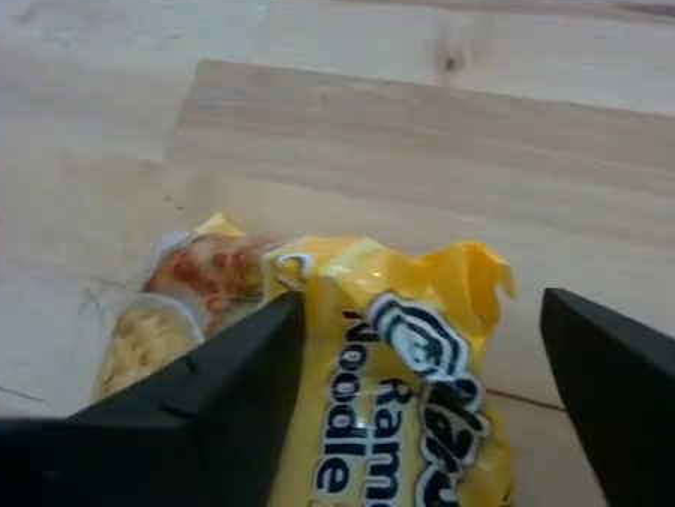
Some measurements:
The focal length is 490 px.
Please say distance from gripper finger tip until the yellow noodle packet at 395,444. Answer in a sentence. The distance from the fingertips to the yellow noodle packet at 395,444 is 30 mm.
